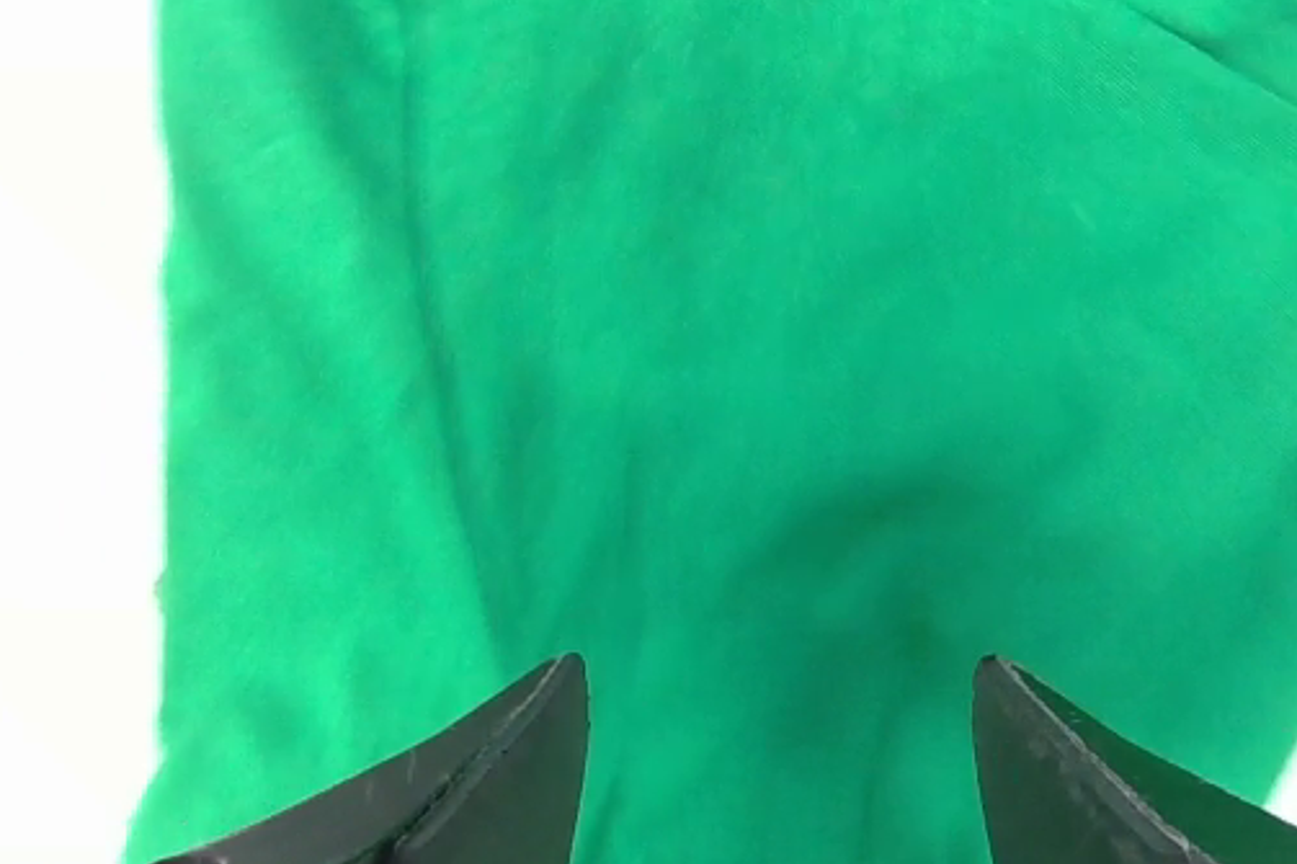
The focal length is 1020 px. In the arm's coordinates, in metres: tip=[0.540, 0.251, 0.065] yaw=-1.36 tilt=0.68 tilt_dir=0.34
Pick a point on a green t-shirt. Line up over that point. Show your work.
Green t-shirt: at (785, 318)
Spot straight below the gripper: (803, 602)
Error right in the image ≈ -0.002 m
Error up in the image ≈ 0.053 m
Image right, in the arm's axes = (cos(yaw), sin(yaw)) = (cos(-1.36), sin(-1.36)) = (0.209, -0.978)
Image up, in the arm's axes = (-sin(yaw), cos(yaw)) = (0.978, 0.209)
Move = error right * image right + error up * image up = -0.002 * (0.209, -0.978) + 0.053 * (0.978, 0.209) = (0.051, 0.013) m
Goal = tip + move = (0.540, 0.251) + (0.051, 0.013) = (0.591, 0.264) m
Length of the move = sqrt(0.051^2 + 0.013^2) = 0.053 m
Lined up to begin with (within 0.02 m)? 0.053 >= 0.02, so no
